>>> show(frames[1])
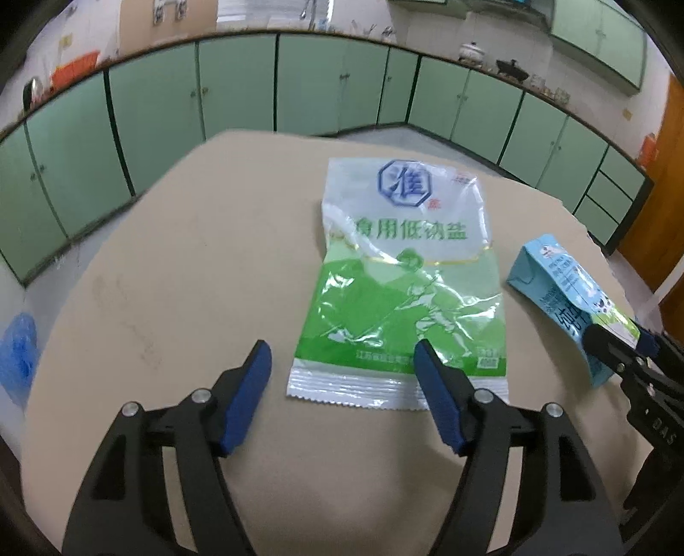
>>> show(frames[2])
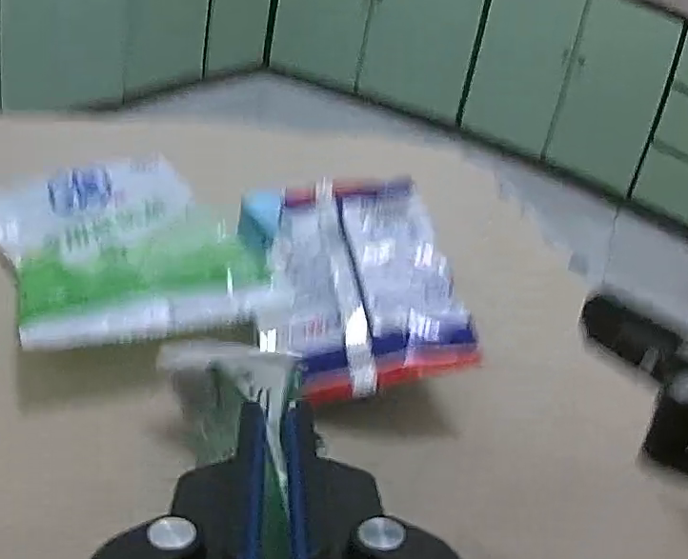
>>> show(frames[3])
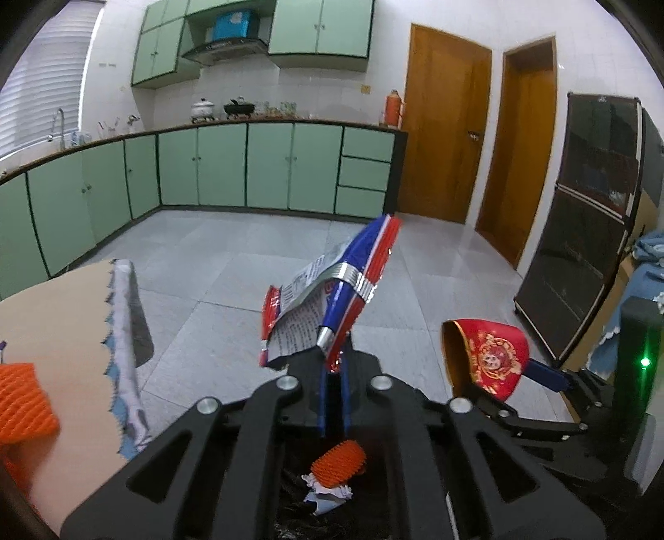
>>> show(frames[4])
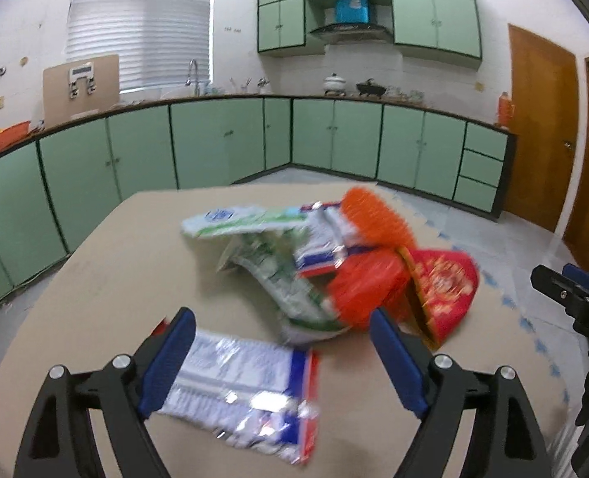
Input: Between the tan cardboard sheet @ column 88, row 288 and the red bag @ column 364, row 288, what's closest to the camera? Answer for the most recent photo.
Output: red bag
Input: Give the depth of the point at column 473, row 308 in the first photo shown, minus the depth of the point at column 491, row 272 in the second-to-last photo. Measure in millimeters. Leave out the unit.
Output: -1371
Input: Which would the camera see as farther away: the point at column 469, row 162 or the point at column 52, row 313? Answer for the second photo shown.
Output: point at column 469, row 162
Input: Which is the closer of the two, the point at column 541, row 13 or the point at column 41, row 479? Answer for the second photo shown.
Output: point at column 41, row 479
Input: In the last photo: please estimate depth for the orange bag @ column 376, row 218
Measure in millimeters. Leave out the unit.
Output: 211
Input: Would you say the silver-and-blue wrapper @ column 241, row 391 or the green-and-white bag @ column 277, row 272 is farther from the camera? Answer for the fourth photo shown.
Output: green-and-white bag
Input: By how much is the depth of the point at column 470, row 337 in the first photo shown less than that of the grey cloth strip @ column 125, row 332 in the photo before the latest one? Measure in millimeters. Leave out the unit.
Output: 46
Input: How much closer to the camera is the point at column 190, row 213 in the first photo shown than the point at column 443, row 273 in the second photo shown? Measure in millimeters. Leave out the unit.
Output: 65
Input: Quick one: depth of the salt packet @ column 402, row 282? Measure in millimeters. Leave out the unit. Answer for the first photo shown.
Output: 145
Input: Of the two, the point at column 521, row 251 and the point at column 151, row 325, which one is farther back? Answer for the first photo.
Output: point at column 521, row 251
